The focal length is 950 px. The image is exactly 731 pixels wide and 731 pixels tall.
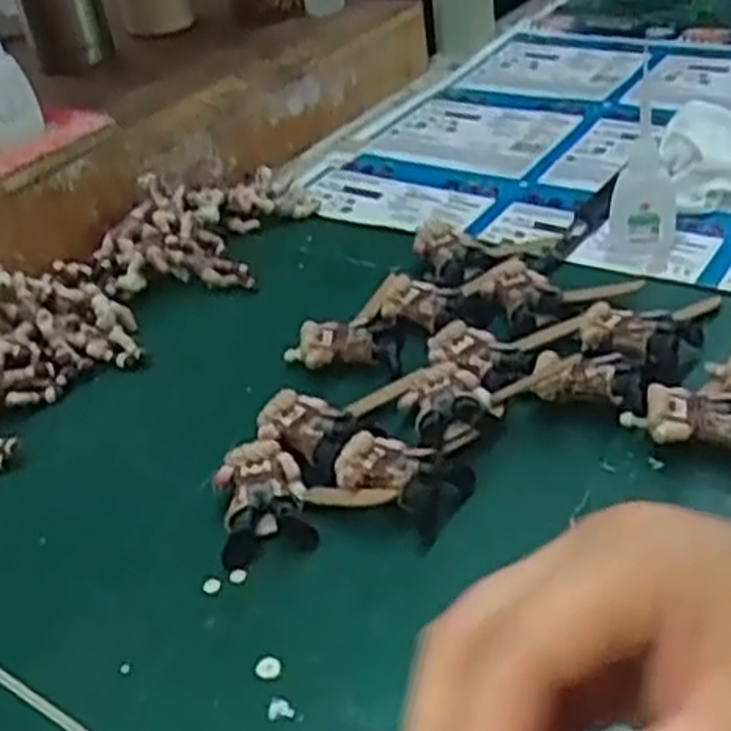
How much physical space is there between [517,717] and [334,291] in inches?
14.85

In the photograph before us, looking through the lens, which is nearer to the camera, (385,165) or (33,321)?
(33,321)

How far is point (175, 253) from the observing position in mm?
562

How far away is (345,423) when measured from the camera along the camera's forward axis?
42.5cm

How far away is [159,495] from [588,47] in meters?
0.594

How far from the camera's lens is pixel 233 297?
56.0 centimetres

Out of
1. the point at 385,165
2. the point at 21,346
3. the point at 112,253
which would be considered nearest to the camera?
the point at 21,346

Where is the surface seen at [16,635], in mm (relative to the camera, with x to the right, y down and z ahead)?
(-136, 105, 373)

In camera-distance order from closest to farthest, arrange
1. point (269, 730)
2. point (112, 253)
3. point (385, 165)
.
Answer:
point (269, 730)
point (112, 253)
point (385, 165)

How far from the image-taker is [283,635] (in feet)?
1.172

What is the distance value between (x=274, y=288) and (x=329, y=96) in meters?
0.250

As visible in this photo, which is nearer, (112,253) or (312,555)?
(312,555)

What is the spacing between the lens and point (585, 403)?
0.427 meters

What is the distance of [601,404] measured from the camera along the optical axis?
422mm

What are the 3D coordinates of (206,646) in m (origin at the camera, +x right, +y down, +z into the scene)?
(-0.059, 0.105, 0.357)

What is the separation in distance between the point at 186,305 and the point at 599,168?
0.963 ft

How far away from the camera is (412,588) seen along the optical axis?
365mm

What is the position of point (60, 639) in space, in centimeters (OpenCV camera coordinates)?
(-11.8, 10.5, 36.9)

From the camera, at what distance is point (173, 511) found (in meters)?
0.417

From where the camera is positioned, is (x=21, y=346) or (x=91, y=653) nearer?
(x=91, y=653)

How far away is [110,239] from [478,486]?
0.934 ft

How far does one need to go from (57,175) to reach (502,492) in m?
0.320

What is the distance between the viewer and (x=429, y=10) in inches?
33.25
